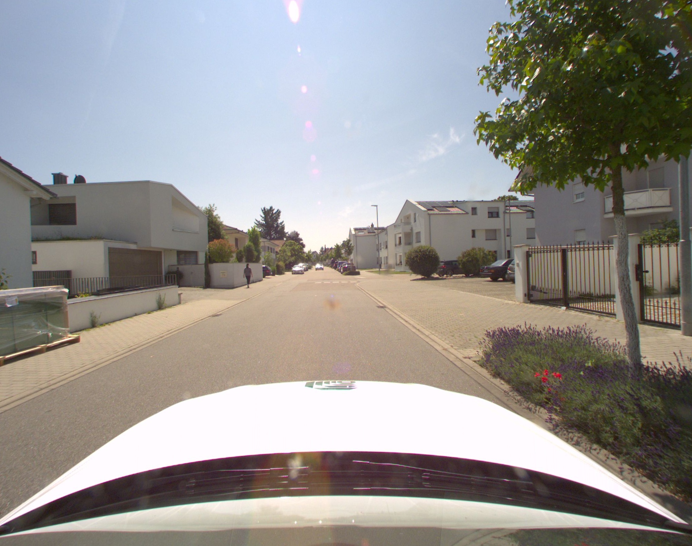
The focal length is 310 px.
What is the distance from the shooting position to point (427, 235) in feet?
132

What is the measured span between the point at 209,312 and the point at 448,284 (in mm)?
12902

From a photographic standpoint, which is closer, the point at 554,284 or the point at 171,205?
the point at 554,284

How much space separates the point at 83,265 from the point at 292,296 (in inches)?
432

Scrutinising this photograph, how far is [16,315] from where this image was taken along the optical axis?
17.2 ft

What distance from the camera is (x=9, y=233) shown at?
9.36 m

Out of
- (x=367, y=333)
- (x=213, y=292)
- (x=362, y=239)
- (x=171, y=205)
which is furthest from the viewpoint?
(x=362, y=239)

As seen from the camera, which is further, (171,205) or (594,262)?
(171,205)

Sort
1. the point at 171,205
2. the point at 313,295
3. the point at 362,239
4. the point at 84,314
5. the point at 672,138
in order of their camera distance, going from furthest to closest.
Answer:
1. the point at 362,239
2. the point at 171,205
3. the point at 313,295
4. the point at 84,314
5. the point at 672,138

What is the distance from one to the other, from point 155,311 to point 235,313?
3.28 meters

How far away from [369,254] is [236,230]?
36924 millimetres

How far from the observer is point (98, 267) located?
49.5 feet

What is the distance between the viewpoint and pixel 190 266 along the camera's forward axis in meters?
21.8

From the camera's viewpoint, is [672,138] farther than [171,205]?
No

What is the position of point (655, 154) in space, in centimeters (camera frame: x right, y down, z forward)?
(287, -109, 306)

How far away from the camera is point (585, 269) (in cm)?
1070

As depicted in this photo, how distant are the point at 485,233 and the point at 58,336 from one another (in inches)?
1734

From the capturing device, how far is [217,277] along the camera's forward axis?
69.7 feet

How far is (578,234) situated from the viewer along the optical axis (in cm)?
2034

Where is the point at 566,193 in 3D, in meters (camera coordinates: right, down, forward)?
(14.21, -5.13, 20.94)

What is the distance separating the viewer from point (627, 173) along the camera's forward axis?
10.8 ft

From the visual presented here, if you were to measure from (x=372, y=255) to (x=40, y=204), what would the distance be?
200 ft

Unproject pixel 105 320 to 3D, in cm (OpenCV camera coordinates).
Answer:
(-689, 135, 846)
